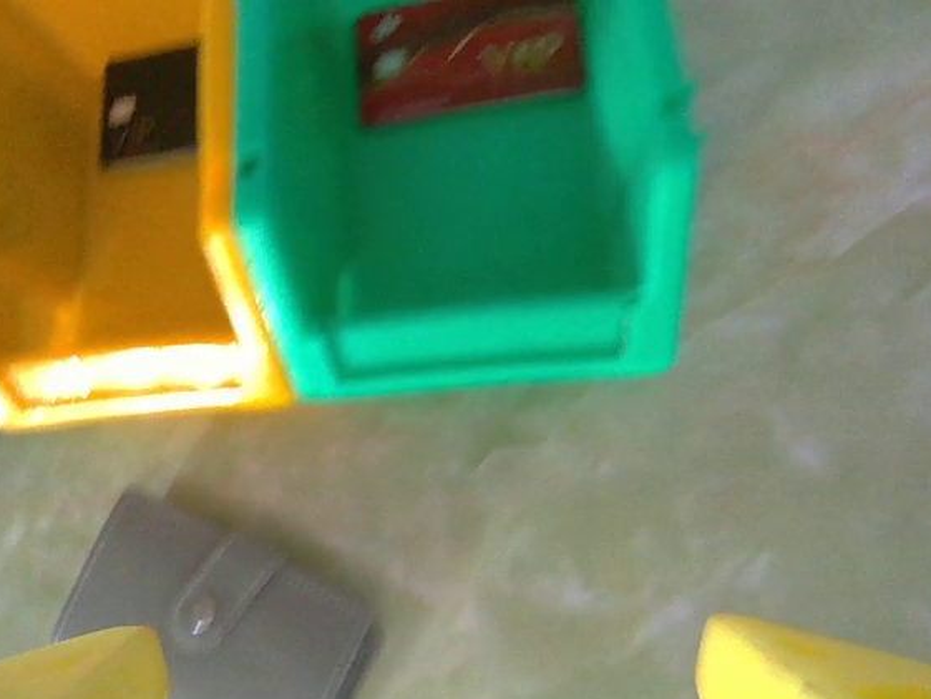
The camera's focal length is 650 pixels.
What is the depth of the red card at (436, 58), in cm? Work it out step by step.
Real size ≈ 8.8 cm
Opposite edges: (357, 73), (577, 33)
Size in the image = sqrt((577 - 357)^2 + (73 - 33)^2) = 224 px
Depth = focal length * real size / size in the image = 650 * 8.8 / 224 = 25.5 cm
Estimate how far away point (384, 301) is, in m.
0.244
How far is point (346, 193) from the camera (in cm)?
24.9
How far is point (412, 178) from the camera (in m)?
0.253
